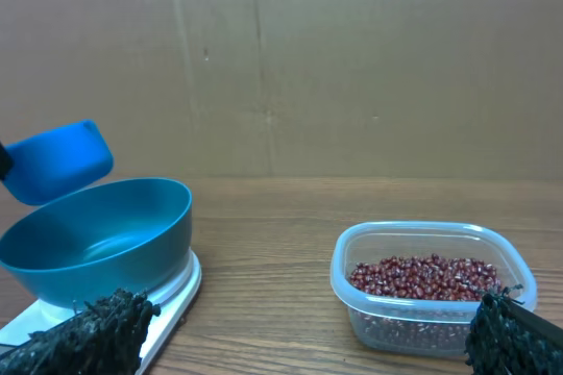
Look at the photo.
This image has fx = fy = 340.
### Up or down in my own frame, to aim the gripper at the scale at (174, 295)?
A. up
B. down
B.

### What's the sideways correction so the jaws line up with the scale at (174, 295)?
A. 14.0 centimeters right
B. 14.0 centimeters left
B.

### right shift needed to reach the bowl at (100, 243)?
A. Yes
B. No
B.

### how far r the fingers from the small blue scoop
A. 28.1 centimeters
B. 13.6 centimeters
A.

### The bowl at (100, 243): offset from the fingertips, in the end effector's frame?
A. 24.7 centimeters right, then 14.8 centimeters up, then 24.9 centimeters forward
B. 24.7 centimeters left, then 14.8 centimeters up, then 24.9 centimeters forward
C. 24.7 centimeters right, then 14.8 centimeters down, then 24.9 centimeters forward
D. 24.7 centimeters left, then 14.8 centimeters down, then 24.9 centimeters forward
D.

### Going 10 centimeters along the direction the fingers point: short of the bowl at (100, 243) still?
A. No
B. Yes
B.

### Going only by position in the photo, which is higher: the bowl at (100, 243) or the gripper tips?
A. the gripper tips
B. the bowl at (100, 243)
B.

